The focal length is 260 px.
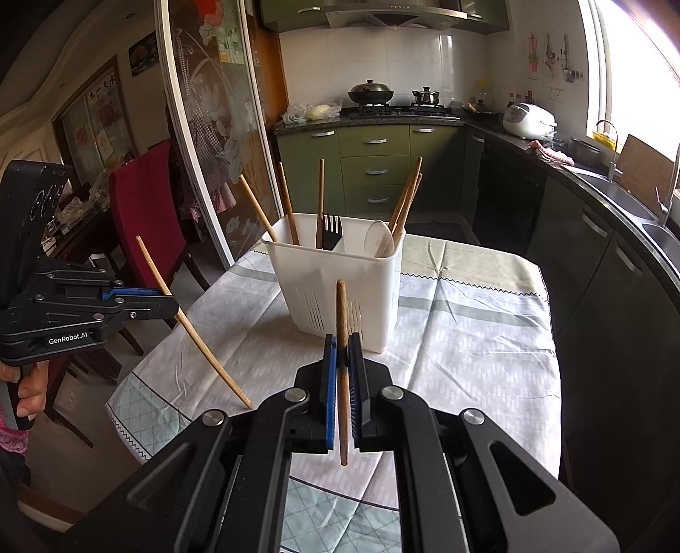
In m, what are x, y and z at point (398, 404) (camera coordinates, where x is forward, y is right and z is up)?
(0.074, 0.019, -0.039)

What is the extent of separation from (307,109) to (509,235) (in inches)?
60.23

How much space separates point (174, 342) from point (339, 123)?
1.56 m

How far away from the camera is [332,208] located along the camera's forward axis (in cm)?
188.8

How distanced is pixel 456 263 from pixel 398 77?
196.8 centimetres

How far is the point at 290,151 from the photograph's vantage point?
1575mm

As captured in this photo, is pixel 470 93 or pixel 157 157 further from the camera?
pixel 470 93

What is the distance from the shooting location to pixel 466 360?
0.30 m

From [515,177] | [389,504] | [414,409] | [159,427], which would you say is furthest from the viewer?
[515,177]

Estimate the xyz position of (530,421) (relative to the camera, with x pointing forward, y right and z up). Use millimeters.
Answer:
(216, 231, -168)

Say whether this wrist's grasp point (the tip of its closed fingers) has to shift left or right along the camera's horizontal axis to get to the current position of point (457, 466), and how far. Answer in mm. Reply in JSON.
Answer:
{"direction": "right", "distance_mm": 35}

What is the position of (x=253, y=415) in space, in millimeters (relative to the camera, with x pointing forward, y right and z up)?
(73, -27, -43)

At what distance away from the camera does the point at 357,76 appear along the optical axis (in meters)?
1.60

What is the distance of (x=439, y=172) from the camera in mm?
1608

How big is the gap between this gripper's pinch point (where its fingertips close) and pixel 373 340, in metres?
0.19

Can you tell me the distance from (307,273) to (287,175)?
64.74 inches

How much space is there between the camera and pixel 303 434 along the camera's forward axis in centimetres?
6.7

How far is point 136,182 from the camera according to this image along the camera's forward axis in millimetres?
719

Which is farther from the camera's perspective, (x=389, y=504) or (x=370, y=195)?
(x=370, y=195)

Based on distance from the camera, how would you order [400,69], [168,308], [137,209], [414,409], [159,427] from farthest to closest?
1. [400,69]
2. [137,209]
3. [159,427]
4. [168,308]
5. [414,409]

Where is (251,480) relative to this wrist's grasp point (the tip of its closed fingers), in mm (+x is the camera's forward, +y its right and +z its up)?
(-83, -21, -11)

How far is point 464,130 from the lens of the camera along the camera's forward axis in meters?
1.37

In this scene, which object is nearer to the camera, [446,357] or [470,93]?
[446,357]

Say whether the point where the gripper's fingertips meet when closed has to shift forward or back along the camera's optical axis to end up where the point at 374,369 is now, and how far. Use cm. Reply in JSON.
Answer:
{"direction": "back", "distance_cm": 3.3}

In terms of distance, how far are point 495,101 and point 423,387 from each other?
2225 millimetres

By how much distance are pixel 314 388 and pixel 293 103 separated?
227.5 centimetres

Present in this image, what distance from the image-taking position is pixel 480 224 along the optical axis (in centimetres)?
147.1
